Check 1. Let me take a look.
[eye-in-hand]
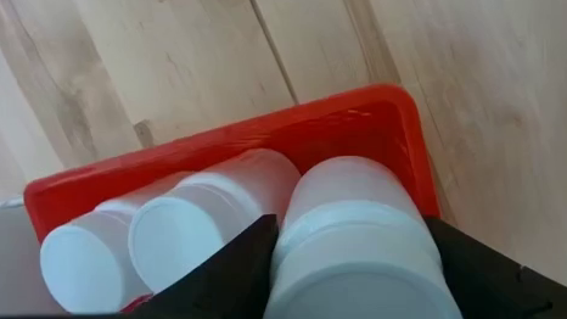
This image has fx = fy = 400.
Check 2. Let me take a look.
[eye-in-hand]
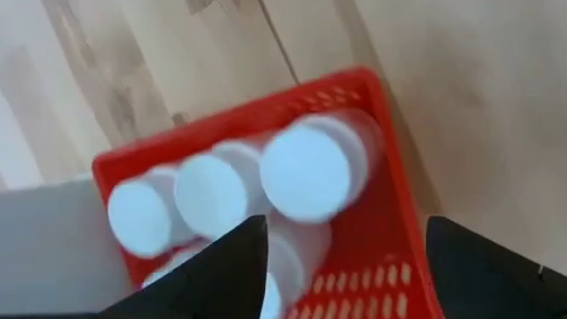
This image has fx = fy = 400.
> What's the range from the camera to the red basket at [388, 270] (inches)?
Its depth is about 8.1 inches.
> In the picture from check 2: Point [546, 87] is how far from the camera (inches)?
Roughly 6.9 inches from the viewpoint.
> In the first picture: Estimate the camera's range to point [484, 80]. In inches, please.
Maybe 5.8 inches.
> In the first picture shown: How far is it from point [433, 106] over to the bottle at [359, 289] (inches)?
4.6 inches or so.
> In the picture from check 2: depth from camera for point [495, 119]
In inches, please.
It's about 7.2 inches away.
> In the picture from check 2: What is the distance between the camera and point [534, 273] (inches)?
The depth is 2.7 inches.
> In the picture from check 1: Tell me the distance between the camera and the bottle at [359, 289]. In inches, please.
2.4 inches or so.
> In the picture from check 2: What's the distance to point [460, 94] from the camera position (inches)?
It's 7.4 inches away.
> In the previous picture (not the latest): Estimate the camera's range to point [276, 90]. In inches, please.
Roughly 6.9 inches from the viewpoint.
